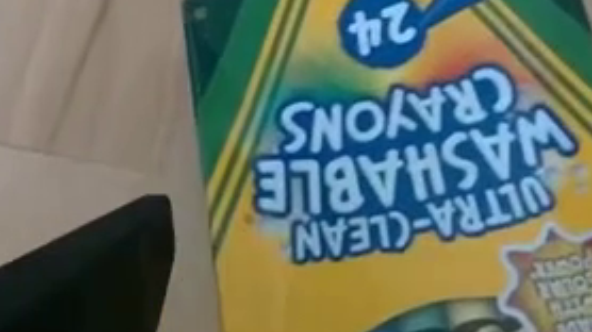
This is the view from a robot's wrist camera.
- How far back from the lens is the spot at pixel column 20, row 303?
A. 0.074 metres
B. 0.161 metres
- A
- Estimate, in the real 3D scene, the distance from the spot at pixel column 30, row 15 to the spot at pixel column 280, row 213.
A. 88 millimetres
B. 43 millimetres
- A
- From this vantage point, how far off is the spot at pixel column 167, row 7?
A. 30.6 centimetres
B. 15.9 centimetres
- B
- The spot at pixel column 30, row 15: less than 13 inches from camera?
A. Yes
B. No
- A
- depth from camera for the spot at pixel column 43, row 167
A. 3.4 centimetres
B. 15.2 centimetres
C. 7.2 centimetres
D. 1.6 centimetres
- B
